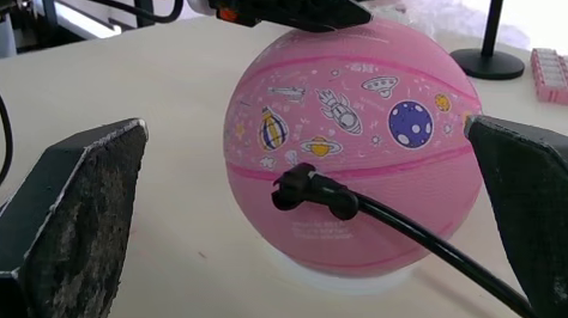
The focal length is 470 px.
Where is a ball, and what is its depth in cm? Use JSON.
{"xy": [369, 103], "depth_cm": 25.6}
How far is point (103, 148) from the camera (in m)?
0.079
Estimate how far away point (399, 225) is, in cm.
23.4
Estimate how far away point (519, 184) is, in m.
0.082
